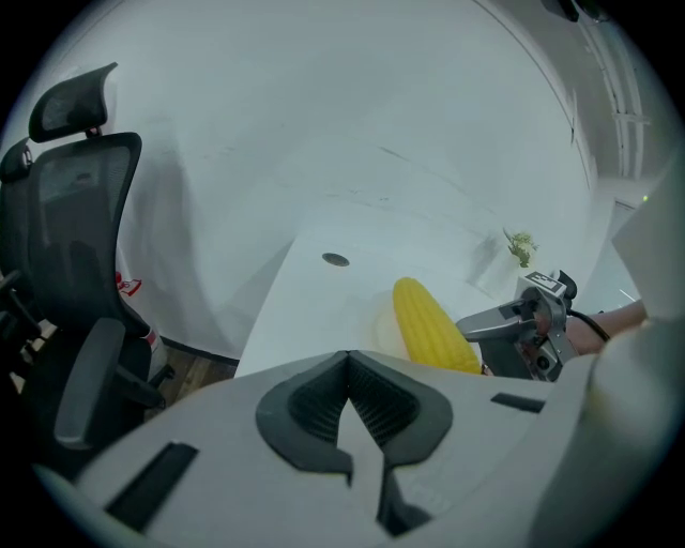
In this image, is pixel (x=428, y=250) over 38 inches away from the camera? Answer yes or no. no
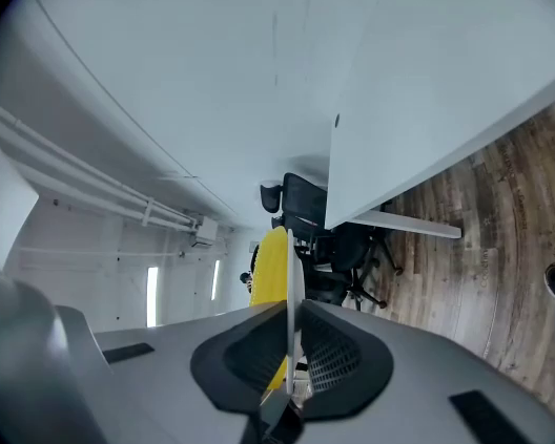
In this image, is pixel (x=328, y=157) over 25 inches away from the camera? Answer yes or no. yes
